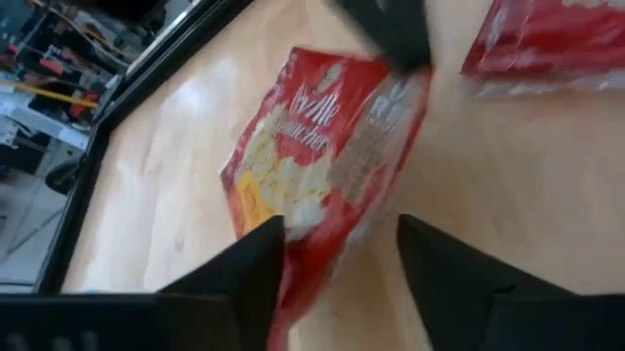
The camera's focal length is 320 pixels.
What left-right shift would put the TCP in line with the popcorn bag at column 548, row 49? Tell me briefly. -> Around 0.079 metres right.
How far forward until the jaws are level with the popcorn bag at column 548, row 49? Tell me briefly. -> Still 0.034 metres.
